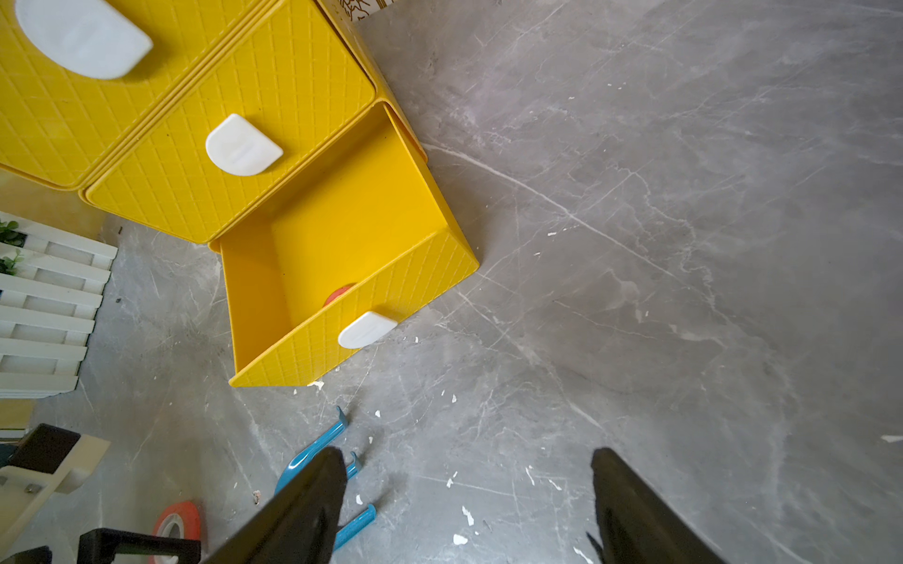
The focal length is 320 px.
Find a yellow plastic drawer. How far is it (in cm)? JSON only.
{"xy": [287, 79], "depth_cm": 19.7}
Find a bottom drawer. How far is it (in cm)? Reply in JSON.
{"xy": [355, 226], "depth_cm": 30.5}
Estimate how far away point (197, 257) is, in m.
0.395
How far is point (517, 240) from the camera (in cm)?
24.2
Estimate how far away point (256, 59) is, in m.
0.184
